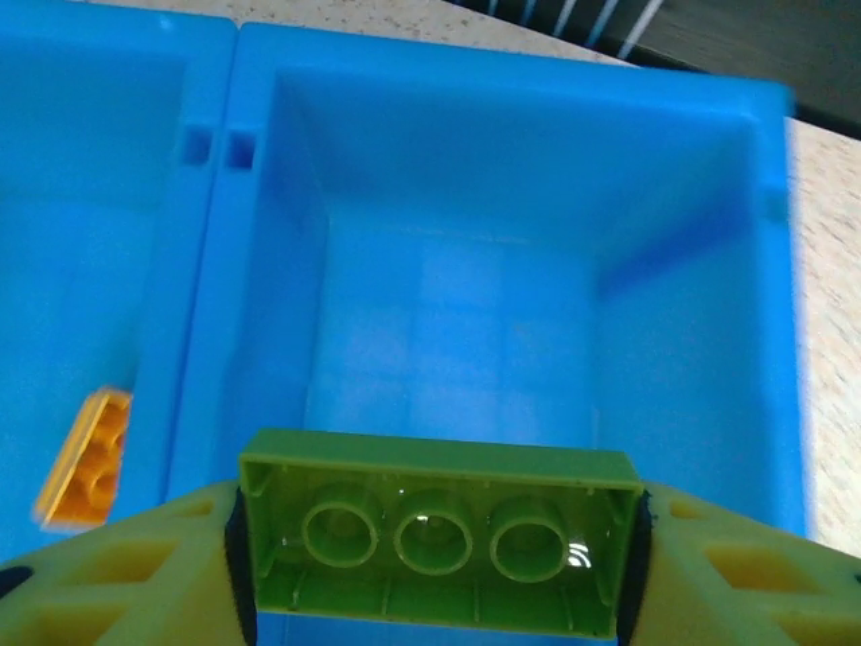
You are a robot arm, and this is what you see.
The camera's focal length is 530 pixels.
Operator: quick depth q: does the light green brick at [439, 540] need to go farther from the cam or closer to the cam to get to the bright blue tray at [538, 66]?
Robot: farther
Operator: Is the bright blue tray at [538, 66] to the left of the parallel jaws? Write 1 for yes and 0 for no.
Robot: 0
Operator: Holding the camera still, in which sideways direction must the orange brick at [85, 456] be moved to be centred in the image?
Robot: right
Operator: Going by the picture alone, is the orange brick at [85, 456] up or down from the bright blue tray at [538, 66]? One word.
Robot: down
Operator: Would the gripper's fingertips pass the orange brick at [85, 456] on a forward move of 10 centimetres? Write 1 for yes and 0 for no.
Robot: 1
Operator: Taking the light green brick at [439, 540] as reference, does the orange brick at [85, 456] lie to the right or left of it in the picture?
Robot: left
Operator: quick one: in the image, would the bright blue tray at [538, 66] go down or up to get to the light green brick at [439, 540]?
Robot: down
